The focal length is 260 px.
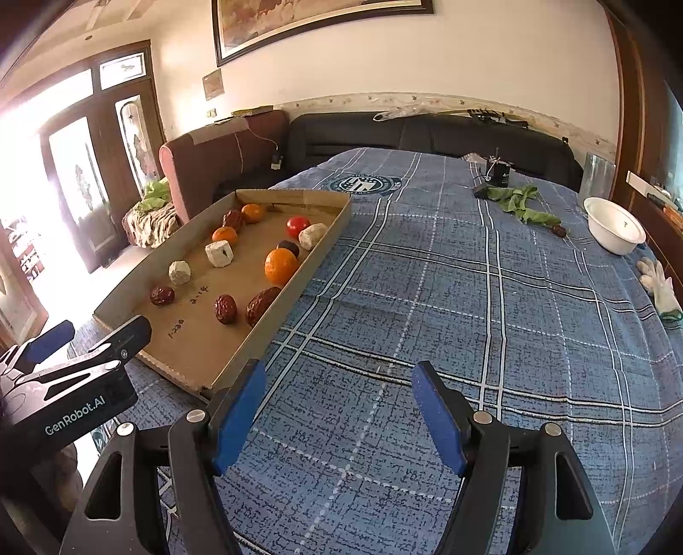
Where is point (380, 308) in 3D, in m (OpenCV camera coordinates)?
(0.037, 0.012, 0.227)

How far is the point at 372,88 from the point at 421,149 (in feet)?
1.994

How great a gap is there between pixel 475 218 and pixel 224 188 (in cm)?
146.0

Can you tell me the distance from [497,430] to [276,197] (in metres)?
0.396

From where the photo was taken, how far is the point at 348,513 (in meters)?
0.108

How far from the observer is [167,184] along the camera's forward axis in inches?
73.22

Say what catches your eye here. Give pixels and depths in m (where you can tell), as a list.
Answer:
- white glove (659, 284)
- white bowl (615, 230)
- shallow cardboard tray (325, 251)
- red tomato (297, 226): 0.309 m

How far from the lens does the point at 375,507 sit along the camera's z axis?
0.110m

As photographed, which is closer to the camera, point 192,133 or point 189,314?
point 189,314

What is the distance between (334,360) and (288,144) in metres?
1.755

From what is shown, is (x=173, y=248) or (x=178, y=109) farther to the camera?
(x=178, y=109)

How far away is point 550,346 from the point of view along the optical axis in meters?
0.171

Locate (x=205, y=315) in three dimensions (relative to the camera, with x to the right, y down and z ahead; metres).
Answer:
(-0.127, 0.020, 0.230)

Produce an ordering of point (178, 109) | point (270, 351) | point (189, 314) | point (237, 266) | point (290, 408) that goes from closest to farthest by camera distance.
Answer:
point (290, 408) → point (270, 351) → point (189, 314) → point (237, 266) → point (178, 109)

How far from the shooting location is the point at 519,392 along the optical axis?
150mm

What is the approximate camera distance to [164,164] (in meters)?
1.151

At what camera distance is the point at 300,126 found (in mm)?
1497

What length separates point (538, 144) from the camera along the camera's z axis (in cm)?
86.9
